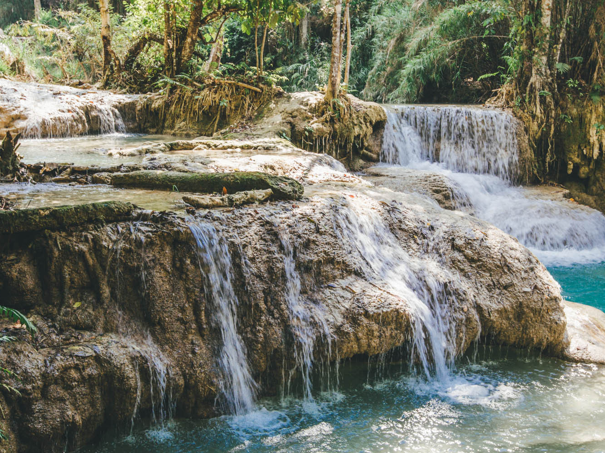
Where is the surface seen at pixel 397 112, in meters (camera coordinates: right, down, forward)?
(2.07, -2.49, 11.31)

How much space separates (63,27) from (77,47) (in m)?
1.75

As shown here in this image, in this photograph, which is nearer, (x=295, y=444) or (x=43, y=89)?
(x=295, y=444)

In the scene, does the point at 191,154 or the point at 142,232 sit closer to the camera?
the point at 142,232

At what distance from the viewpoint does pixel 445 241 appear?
5.53 meters

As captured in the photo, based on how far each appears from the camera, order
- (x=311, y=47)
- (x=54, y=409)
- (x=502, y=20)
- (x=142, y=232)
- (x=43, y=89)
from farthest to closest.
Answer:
1. (x=311, y=47)
2. (x=502, y=20)
3. (x=43, y=89)
4. (x=142, y=232)
5. (x=54, y=409)

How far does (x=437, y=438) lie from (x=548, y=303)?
2184 millimetres

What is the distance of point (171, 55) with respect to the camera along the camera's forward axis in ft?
38.0

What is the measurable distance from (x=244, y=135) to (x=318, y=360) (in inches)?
217

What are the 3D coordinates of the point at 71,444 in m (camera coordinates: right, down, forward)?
(-1.54, 1.46, 3.51)

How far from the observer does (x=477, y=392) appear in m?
4.55

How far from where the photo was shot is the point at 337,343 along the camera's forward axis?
14.9ft

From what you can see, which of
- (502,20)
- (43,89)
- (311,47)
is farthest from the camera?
(311,47)

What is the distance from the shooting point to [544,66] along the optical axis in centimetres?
1127

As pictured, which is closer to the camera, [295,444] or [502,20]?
[295,444]

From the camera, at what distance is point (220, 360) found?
4.13m

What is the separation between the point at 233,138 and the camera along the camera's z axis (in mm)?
9036

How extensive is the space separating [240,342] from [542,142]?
31.4ft

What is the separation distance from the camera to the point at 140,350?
12.6ft

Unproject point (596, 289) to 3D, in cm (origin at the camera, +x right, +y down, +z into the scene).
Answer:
(420, 91, 736)

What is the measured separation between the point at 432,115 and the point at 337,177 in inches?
209

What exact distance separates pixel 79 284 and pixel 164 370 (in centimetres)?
89

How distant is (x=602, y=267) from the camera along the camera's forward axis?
27.3 ft
